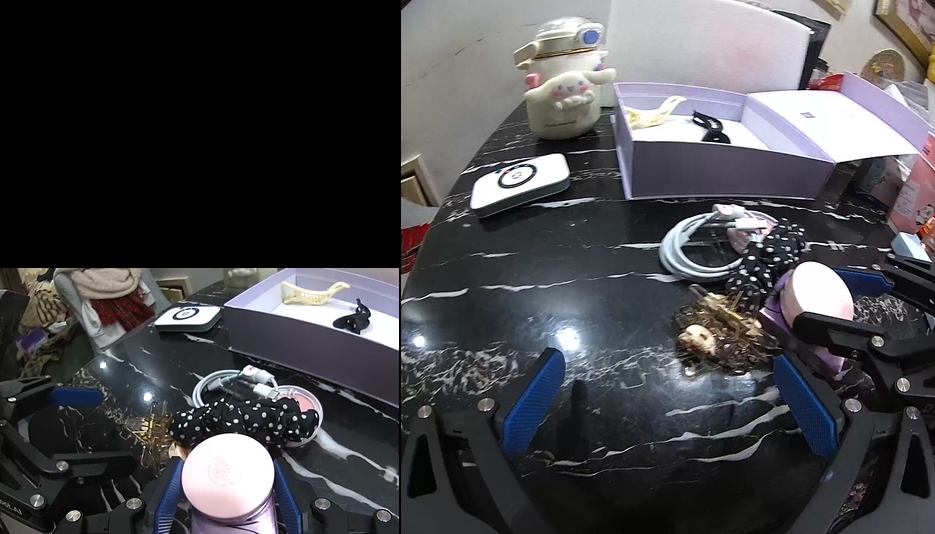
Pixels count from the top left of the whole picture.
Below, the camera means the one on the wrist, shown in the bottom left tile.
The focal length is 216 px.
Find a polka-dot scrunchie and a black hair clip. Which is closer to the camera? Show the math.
Polka-dot scrunchie: at (244, 421), depth ≈ 13.0 cm
Black hair clip: at (354, 320), depth ≈ 22.2 cm
Depths: 13.0 < 22.2
Answer: polka-dot scrunchie
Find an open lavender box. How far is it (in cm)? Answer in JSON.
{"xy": [331, 355], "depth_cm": 17.0}
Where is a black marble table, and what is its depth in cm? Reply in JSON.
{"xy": [373, 446], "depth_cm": 14.0}
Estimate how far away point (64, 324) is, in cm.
126.2
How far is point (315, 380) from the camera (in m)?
0.195
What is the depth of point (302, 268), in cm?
30.6
